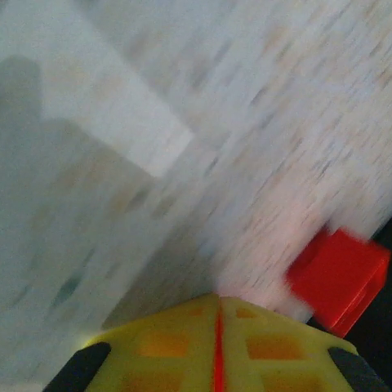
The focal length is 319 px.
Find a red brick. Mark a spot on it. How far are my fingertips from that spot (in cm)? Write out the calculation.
Where the fingertips would meet: at (218, 312), depth ~ 9.3 cm
Red brick: at (338, 278), depth ~ 11.4 cm
Ahead = object depth - fingertip depth = 11.4 - 9.3 = 2.1 cm
Right of the fingertips ~ 4.3 cm
Down from the fingertips ~ -0.5 cm
Total distance = sqrt(ahead**2 + right**2 + down**2) = sqrt(2.1**2 + 4.3**2 + (-0.5)**2) = 4.8 cm
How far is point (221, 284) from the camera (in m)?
0.092
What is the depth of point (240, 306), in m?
0.081
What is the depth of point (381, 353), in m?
0.168
